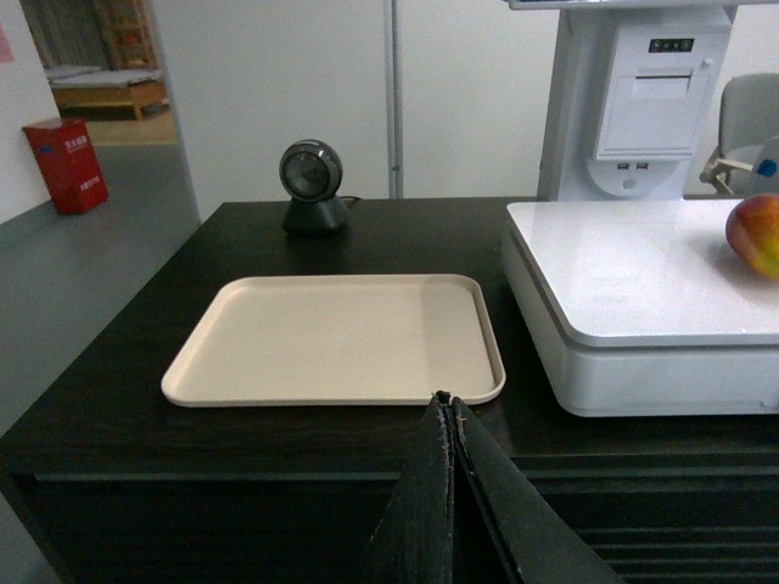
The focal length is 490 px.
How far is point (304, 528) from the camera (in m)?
0.40
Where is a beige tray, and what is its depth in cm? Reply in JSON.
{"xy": [301, 340], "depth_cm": 50.0}
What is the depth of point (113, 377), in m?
0.46
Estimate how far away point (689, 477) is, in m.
0.37
